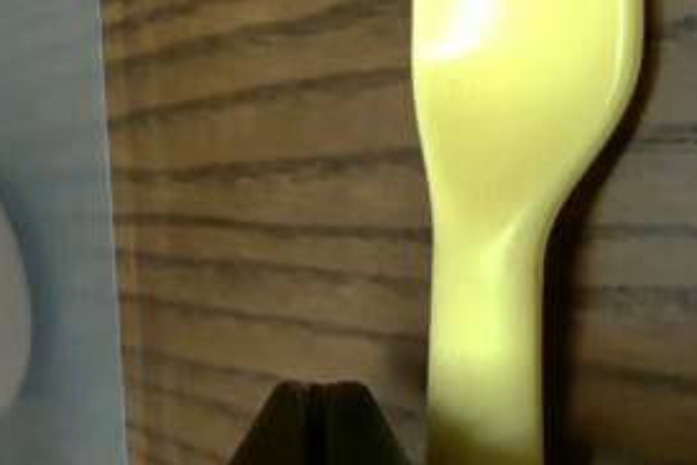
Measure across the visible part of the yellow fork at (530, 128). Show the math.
Real span ~ 2.1 cm
Edges: (420, 132), (614, 125)
Apparent span = sqrt((614 - 420)**2 + (132 - 125)**2) = 194 px
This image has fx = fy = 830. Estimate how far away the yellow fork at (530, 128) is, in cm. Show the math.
Distance = focal length * real span / apparent span = 830 * 2.1 / 194 = 9.0 cm
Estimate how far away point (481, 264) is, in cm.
8.9
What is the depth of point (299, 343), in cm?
11.7
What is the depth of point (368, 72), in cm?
10.5
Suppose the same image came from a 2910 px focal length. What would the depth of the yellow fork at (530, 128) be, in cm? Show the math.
Distance = focal length * real span / apparent span = 2910 * 2.1 / 194 = 31.5 cm
